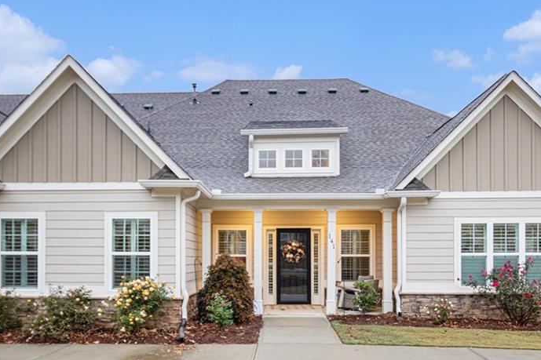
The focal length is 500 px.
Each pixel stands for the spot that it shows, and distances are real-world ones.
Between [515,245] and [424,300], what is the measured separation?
8.01 feet

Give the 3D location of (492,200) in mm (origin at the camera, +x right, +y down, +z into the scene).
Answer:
(5095, 466, 11253)

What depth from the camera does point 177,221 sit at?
10.5 metres

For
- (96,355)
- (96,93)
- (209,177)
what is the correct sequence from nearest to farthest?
(96,355) < (96,93) < (209,177)

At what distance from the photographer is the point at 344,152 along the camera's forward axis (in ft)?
46.5

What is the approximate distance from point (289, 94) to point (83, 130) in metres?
7.91

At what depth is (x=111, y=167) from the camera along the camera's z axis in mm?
10748

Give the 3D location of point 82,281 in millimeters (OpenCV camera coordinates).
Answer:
(-3888, 2100, 10574)

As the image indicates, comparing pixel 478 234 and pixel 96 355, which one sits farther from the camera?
pixel 478 234

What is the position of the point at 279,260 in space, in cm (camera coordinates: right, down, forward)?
(25, 227, 1405)

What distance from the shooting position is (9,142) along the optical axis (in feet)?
35.5

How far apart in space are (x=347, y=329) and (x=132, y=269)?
465cm

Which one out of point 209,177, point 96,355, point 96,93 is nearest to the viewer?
point 96,355

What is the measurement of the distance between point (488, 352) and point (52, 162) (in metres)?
9.27

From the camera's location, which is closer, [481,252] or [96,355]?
[96,355]

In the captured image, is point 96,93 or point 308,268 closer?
point 96,93

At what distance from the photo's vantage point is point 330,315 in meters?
12.1

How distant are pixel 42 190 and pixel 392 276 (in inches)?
334

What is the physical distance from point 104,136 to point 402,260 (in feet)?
23.3

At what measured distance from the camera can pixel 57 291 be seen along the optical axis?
10.4 meters

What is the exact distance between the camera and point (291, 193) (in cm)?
1221

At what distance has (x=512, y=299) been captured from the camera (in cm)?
1067

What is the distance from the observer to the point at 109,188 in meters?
10.7
